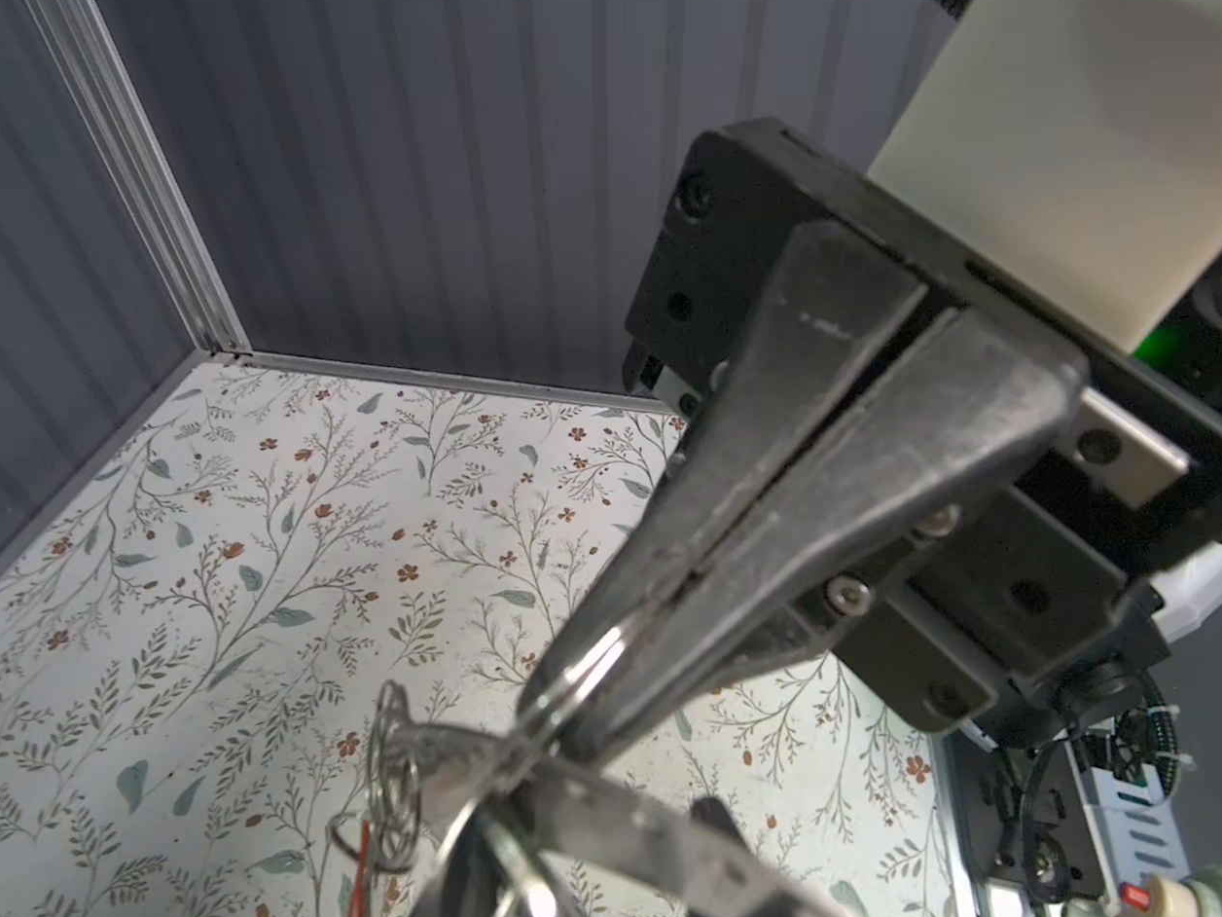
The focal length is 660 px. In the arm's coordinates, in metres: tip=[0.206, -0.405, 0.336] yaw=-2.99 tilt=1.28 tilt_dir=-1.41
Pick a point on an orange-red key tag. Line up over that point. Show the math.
Orange-red key tag: at (362, 889)
Spot straight below the gripper: (584, 841)
Offset right in the image ~ -0.136 m
Offset up in the image ~ 0.078 m, ignoring height (the point only appears below the landing spot because of the viewpoint)
Image right, in the arm's axes = (cos(yaw), sin(yaw)) = (cos(-2.99), sin(-2.99)) = (-0.989, -0.151)
Image up, in the arm's axes = (-sin(yaw), cos(yaw)) = (0.151, -0.989)
Move = offset right * image right + offset up * image up = -0.136 * (-0.989, -0.151) + 0.078 * (0.151, -0.989) = (0.146, -0.057) m
Target = tip + move = (0.206, -0.405) + (0.146, -0.057) = (0.352, -0.462) m
Length of the move = sqrt(0.146**2 + (-0.057)**2) = 0.157 m
Already lined up (within 0.02 m)? 0.157 >= 0.02, so no
